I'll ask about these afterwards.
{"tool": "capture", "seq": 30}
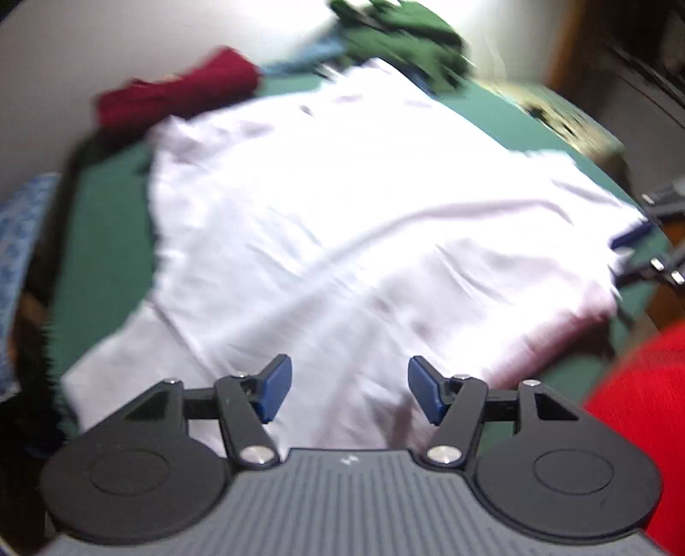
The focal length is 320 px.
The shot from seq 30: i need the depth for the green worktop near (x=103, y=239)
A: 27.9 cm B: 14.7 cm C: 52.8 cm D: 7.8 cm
A
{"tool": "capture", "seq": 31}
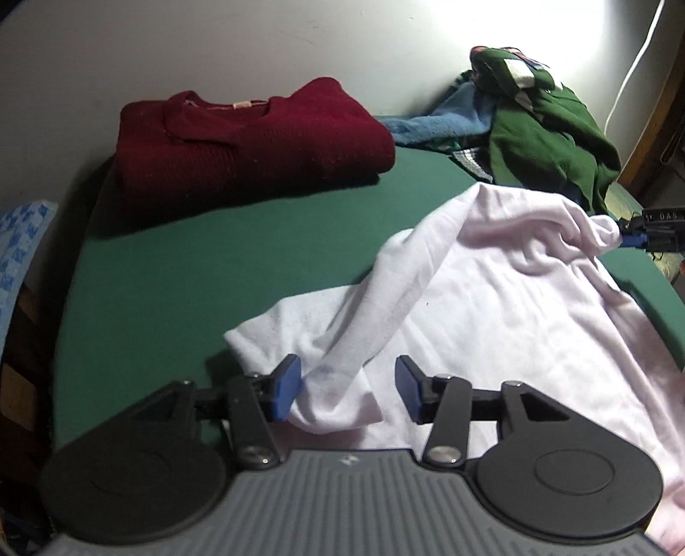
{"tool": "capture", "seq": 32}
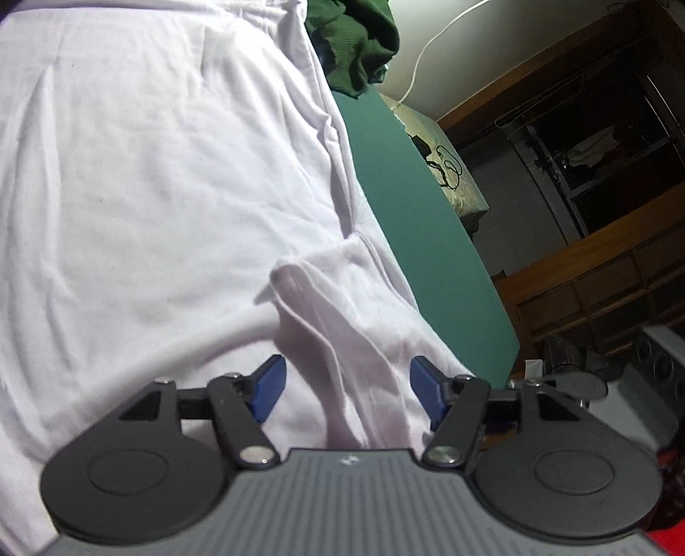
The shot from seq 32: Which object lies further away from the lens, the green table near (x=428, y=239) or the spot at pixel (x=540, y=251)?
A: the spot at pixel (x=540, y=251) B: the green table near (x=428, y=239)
A
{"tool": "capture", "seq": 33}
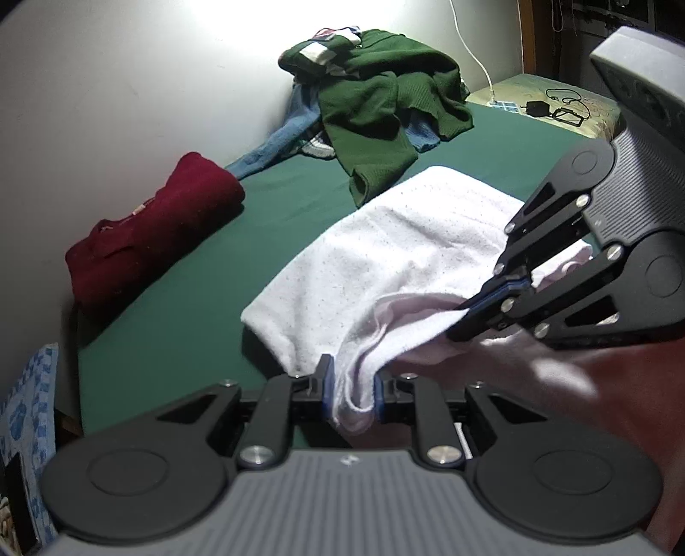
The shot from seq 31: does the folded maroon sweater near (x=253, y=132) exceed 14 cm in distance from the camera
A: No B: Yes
B
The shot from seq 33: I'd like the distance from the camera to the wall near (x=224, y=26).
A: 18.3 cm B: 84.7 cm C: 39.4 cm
C
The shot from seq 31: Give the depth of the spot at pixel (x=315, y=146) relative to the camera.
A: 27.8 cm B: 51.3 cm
A
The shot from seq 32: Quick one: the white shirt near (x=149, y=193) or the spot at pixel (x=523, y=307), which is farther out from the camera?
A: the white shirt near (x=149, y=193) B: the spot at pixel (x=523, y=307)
B
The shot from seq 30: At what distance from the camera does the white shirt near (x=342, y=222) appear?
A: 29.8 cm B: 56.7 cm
A
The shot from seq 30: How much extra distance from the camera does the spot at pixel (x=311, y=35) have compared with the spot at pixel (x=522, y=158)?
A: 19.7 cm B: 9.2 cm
A
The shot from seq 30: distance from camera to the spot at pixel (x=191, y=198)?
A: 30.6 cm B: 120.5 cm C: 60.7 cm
A
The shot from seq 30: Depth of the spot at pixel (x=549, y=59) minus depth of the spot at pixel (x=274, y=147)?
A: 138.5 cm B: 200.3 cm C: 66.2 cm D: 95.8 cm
C
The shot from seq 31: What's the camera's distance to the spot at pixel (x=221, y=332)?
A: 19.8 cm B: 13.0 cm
A
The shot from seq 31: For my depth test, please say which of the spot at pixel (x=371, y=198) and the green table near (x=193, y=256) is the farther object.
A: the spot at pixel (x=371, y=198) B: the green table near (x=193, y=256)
A
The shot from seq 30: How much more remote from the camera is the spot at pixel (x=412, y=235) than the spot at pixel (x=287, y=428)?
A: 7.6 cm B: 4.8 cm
A
